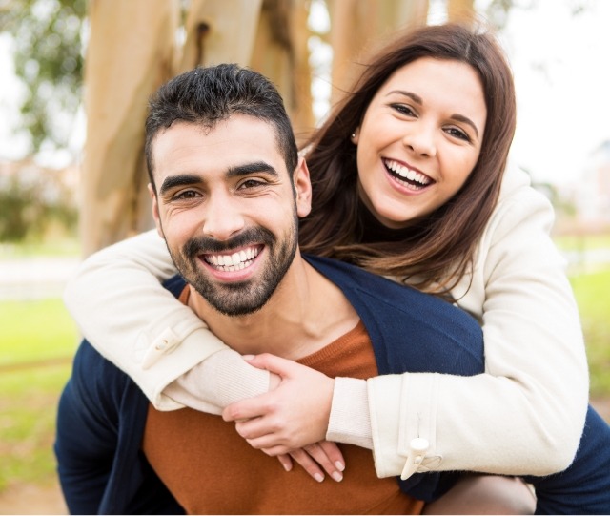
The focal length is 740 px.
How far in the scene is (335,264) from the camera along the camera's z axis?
7.08 feet

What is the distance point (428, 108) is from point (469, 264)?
1.59 ft

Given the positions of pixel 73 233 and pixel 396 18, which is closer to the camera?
pixel 396 18

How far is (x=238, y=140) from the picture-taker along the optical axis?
1815mm

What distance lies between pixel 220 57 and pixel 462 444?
81.9 inches

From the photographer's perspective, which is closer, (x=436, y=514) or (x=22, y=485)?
(x=436, y=514)

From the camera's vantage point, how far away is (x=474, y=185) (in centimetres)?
228

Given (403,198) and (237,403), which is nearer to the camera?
(237,403)

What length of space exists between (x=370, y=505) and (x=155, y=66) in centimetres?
209

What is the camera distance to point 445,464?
1747 mm

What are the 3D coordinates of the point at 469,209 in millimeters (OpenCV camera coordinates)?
(497, -147, 2223)

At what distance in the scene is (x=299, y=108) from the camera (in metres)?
4.28

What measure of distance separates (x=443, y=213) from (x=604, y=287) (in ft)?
51.6

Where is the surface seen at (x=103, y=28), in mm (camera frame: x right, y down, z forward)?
(-872, -993, 3182)

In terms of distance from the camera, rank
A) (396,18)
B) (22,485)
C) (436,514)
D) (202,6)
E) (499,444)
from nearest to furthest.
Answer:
(499,444)
(436,514)
(202,6)
(396,18)
(22,485)

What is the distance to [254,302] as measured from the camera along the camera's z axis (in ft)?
6.04

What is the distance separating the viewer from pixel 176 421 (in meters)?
2.07

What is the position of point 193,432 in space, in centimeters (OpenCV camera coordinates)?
(-31, 49, 206)

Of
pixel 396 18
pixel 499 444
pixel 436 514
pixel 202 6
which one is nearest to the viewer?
pixel 499 444

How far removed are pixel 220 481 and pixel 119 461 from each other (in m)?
0.30

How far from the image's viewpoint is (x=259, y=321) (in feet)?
6.53

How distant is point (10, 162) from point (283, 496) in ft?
17.6

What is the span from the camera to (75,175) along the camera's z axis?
22.7 feet
